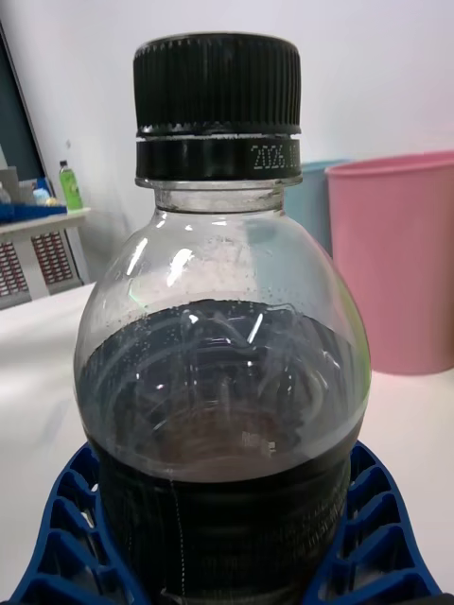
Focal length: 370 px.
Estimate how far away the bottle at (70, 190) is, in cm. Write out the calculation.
True size ≈ 20.0 cm
Edges: (63, 161), (75, 209)
Apparent size = √((75 - 63)² + (209 - 161)²) = 49 px
Distance from the camera = focal length × true size / apparent size = 370 × 20.0 / 49 = 151.0 cm
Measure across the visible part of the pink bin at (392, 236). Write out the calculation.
True size ≈ 26.7 cm
Edges: (389, 158), (406, 374)
Apparent size = √((406 - 389)² + (374 - 158)²) = 217 px
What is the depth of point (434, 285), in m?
0.363
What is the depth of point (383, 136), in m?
0.511
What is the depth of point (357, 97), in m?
0.525
